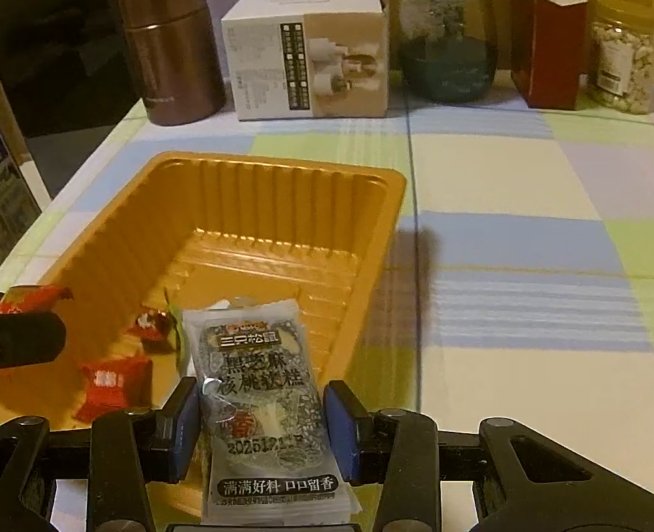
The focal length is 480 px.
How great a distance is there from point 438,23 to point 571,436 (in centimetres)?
45.2

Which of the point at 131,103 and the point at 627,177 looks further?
the point at 131,103

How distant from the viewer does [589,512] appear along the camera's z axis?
5.9cm

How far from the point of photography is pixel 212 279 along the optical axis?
0.376 metres

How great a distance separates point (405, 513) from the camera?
63mm

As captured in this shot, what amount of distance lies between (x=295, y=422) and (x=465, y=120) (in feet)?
1.629

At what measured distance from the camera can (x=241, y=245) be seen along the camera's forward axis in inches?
15.84

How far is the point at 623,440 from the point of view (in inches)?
9.55

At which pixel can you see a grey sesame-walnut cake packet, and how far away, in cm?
(257, 377), 13.7 cm

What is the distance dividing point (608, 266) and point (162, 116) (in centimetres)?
53.7

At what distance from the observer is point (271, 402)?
13.2 centimetres

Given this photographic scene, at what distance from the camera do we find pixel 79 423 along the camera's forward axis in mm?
271

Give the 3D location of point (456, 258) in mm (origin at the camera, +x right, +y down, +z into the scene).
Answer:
(102, -6, 375)

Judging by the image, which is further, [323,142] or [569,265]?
[323,142]

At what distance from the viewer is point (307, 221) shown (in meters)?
0.386

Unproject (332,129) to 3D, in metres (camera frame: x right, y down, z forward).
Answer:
(0.009, -0.157, 0.551)

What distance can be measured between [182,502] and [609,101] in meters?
0.658

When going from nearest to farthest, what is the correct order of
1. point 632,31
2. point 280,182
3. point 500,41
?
point 280,182 < point 632,31 < point 500,41
